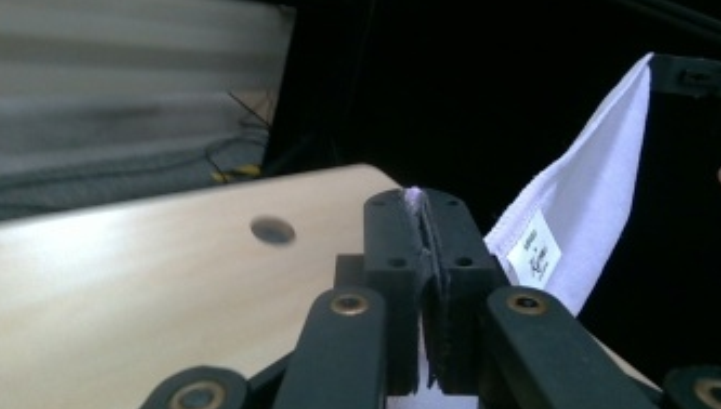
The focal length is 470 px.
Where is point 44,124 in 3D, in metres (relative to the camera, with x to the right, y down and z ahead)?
(-1.095, -0.278, 1.629)

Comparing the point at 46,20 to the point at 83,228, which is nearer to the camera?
the point at 83,228

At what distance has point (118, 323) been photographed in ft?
1.17

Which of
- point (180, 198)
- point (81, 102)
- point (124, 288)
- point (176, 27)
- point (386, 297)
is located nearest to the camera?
point (386, 297)

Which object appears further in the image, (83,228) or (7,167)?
(7,167)

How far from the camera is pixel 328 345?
2.50 inches

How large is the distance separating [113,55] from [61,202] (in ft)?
1.52

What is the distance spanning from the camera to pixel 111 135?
67.89 inches

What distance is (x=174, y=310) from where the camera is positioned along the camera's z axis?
383mm

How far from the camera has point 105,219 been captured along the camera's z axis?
0.44m

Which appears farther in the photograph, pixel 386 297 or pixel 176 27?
pixel 176 27

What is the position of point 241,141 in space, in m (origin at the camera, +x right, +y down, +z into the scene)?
(-0.520, -0.275, 2.063)

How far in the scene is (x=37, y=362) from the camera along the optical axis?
0.31 m

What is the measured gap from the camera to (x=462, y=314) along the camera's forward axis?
3.11 inches

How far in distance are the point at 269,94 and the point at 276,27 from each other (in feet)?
1.18

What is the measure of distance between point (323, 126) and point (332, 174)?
85.1cm

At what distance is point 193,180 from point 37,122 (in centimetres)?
56.0

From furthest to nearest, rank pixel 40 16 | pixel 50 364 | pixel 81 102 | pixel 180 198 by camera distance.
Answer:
pixel 81 102
pixel 40 16
pixel 180 198
pixel 50 364

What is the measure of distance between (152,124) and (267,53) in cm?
54.1

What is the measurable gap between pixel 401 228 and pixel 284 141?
5.057ft

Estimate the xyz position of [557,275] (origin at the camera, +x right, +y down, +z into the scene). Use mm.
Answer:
(75, 27, 177)

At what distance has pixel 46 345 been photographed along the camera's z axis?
0.32m

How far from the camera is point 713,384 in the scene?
0.06 meters
